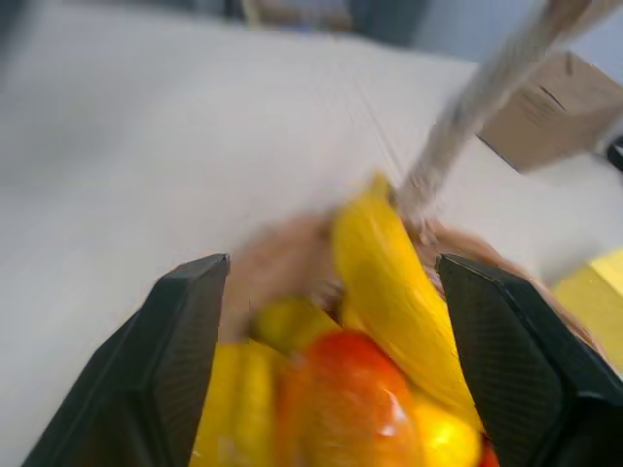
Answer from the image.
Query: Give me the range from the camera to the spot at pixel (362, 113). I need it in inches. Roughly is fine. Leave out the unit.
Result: 19
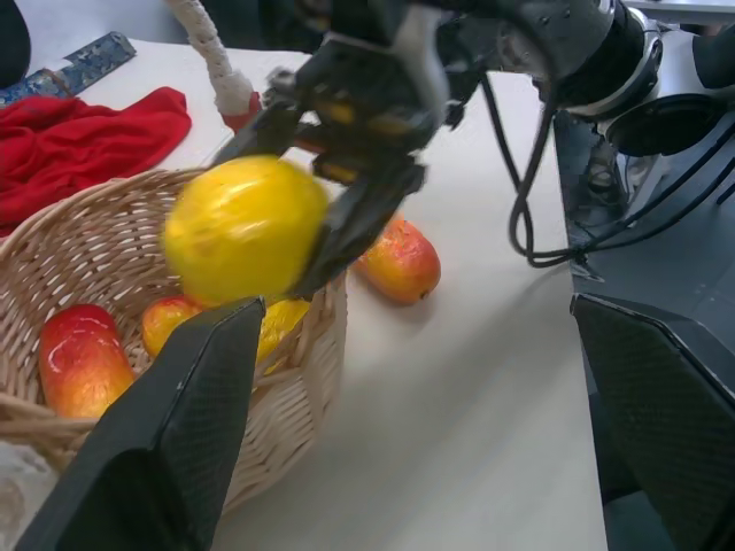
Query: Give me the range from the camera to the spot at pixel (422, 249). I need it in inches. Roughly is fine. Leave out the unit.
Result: 13
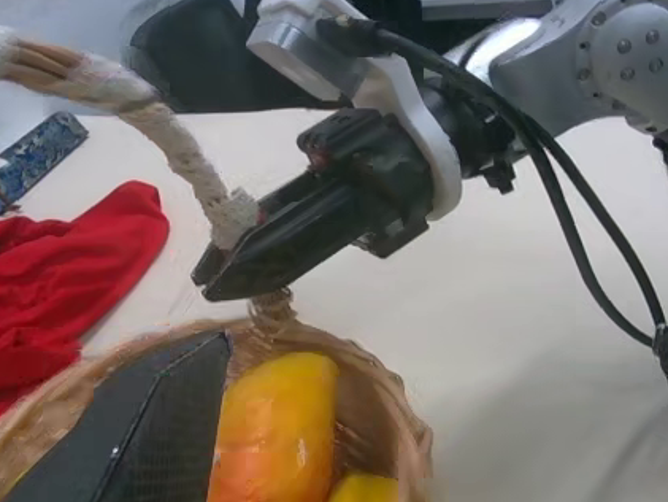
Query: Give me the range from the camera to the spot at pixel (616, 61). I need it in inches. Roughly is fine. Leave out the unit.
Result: 10
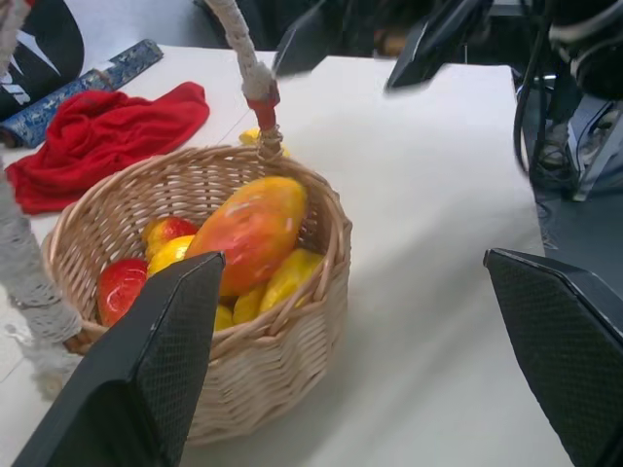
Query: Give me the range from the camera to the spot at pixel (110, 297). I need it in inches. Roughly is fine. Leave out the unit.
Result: 11
